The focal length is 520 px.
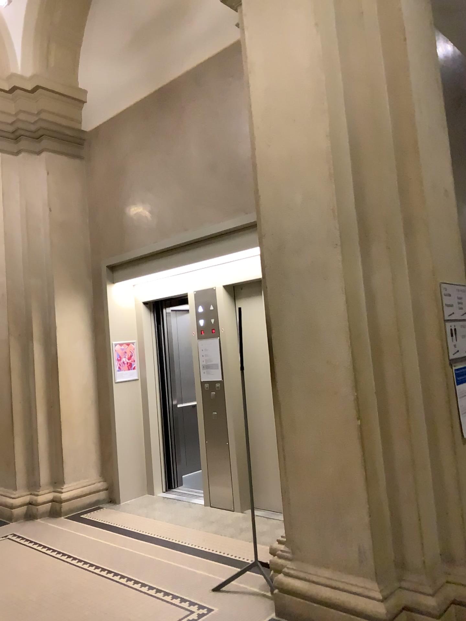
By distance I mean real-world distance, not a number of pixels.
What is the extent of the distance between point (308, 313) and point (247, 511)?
2.70 meters

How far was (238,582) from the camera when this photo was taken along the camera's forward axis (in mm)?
3426

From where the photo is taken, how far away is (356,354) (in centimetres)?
280

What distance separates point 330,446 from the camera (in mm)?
2854

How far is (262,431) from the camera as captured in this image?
4.80 m

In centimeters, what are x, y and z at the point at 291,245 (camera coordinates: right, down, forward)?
(35, -34, 302)

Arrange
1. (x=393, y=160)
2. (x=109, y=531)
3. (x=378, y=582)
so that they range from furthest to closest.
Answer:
(x=109, y=531)
(x=393, y=160)
(x=378, y=582)

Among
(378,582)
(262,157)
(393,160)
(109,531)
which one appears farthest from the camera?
(109,531)

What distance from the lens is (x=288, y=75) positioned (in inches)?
120

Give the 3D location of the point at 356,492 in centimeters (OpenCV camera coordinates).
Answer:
(66, 99, 271)

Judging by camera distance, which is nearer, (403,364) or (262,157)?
(403,364)

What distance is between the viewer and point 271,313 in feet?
10.2

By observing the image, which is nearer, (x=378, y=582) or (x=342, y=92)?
(x=378, y=582)

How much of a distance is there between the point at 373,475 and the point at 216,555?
1.71 meters

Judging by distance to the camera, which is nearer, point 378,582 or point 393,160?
point 378,582

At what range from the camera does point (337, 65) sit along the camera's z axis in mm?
2957

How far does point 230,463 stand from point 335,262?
2.74 meters

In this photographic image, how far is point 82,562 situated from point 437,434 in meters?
2.80

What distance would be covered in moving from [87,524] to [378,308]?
3630mm

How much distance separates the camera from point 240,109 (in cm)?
444

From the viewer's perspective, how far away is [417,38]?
3.05 m

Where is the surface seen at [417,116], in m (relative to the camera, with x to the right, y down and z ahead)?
(1.08, -1.09, 3.01)

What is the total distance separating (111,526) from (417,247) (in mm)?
3693
